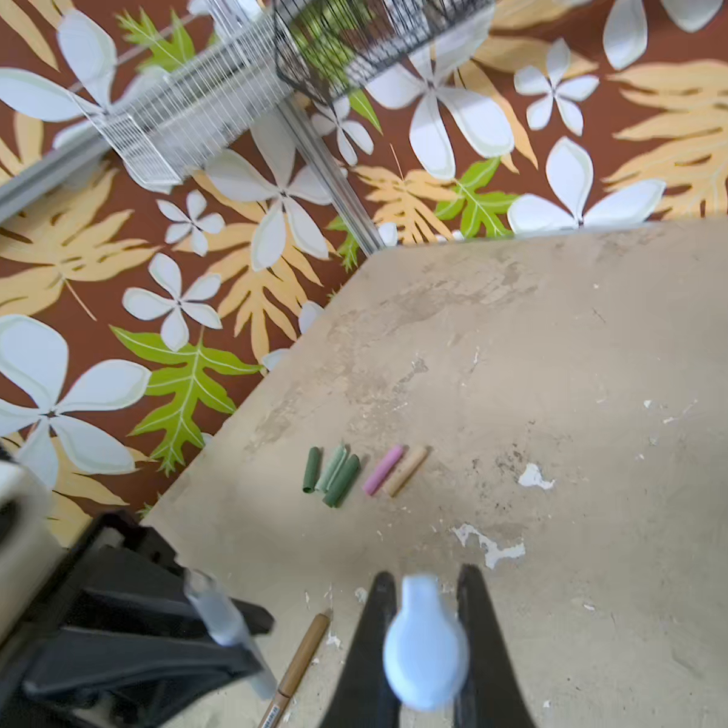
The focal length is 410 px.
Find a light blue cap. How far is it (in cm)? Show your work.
Location: (425, 656)
Opposite edges: (384, 643), (468, 643)
Apparent size = 468 - 384 = 84 px
Actual size ≈ 1.4 cm
Distance from the camera = focal length × actual size / apparent size = 410 × 1.4 / 84 = 6.8 cm
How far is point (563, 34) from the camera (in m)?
0.431
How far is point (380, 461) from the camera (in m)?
0.455
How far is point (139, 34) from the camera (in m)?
0.609
